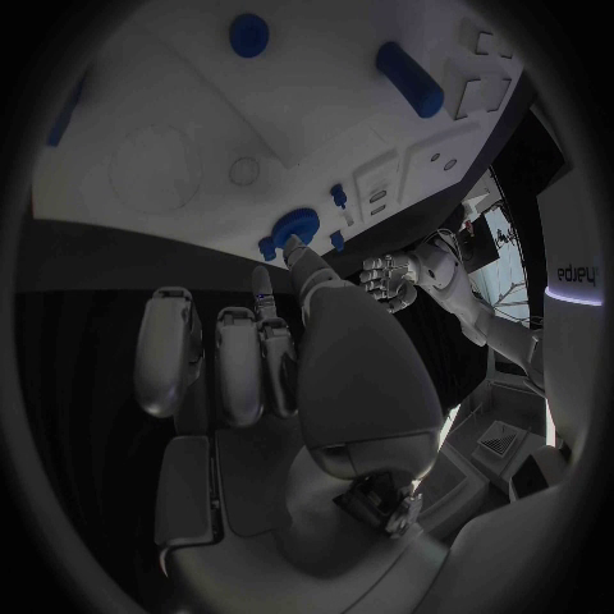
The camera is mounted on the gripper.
What is the distance between the camera and the surface at [343, 156]? Roughly is fine. Reply in plain English.
Answer:
Depth: 14 centimeters.
Which is closer: the surface at [187, 137], the surface at [172, 244]? Reply in plain English.
Answer:
The closer one is the surface at [187, 137].
Compared with the surface at [242, 172], is the surface at [228, 216] farther from the camera? True or false?
Answer:
True.
What's the camera's distance to the surface at [338, 232]? Roughly is fine. Reply in plain English.
Answer:
The camera is 29 centimeters from the surface at [338, 232].
depth from camera for the surface at [147, 273]
Roughly is fine. Reply in plain English.
Answer:
Maybe 16 centimeters.
